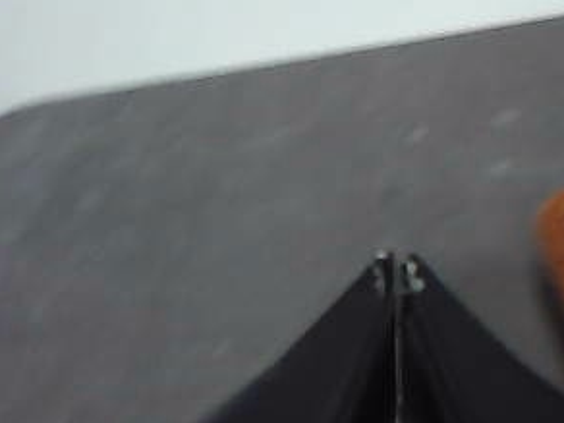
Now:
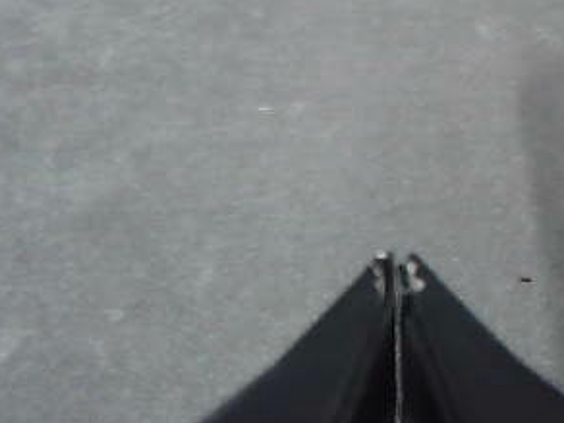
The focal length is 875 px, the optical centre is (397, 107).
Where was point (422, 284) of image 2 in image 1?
on the gripper
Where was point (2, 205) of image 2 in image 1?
out of view
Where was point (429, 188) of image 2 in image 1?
out of view
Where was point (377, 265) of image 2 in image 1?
on the gripper
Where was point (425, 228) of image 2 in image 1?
out of view
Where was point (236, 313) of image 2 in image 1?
out of view
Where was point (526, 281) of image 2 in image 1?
out of view
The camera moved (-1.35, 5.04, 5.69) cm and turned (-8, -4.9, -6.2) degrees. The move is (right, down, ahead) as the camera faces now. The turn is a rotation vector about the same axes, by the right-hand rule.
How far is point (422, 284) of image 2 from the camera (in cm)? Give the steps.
Same point in image 1: it moves with the camera, so can't triangulate
Estimated depth ≈ 11.8 cm
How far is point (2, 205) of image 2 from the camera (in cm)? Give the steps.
Same point in image 1: out of view, so can't triangulate
Estimated depth ≈ 36.0 cm
